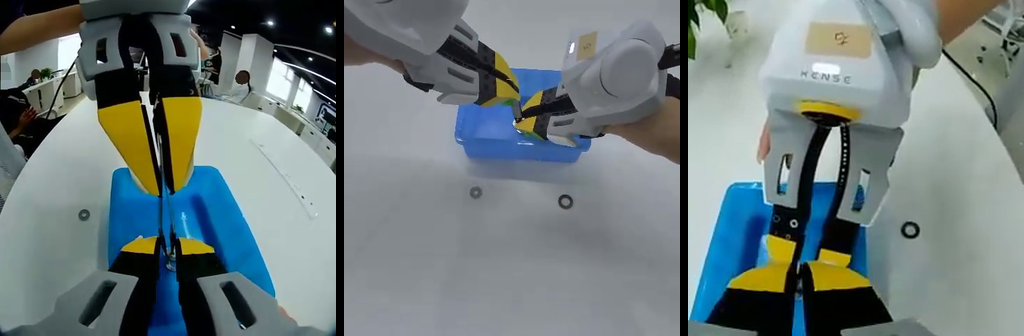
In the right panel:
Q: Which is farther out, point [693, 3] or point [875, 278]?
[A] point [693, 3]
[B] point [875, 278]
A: A
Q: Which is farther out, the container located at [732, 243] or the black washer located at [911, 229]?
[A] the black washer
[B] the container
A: A
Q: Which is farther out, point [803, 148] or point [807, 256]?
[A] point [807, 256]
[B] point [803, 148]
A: A
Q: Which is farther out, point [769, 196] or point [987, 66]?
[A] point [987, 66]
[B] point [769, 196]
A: A
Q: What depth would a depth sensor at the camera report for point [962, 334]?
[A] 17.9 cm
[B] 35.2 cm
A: A
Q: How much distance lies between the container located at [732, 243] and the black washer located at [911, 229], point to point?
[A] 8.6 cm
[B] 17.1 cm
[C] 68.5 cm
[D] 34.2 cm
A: B
